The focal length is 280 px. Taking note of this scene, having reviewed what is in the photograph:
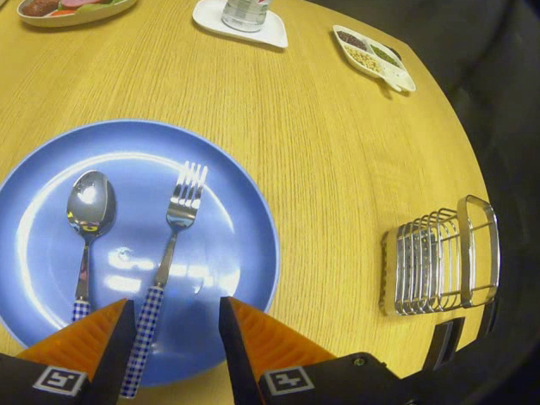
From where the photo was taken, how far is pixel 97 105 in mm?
211

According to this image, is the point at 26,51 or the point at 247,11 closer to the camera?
the point at 26,51

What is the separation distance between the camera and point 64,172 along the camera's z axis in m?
0.165

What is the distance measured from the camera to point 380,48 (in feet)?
1.530

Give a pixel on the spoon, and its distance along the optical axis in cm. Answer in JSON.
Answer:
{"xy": [88, 232], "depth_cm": 15.9}

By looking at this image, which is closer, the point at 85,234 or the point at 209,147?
the point at 85,234

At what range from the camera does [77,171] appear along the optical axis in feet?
0.563

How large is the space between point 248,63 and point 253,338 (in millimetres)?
326

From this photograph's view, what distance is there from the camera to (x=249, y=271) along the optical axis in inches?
7.50

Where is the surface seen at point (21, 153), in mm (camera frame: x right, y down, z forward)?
(-205, -47, 166)

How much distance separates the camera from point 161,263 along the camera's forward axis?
0.580 ft

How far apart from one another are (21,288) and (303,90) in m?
0.358

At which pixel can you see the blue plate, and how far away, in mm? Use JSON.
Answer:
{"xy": [228, 258], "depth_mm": 196}

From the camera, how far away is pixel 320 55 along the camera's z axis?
1.234 feet

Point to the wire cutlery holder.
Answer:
[440, 258]

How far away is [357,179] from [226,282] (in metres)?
0.182

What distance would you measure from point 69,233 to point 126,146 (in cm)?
8.9

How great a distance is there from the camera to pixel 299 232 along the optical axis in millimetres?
238

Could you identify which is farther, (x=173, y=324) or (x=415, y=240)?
(x=415, y=240)

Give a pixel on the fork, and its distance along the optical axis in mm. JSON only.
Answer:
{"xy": [167, 262], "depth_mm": 178}

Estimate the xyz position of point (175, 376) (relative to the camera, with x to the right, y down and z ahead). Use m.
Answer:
(-0.047, 0.123, 0.134)
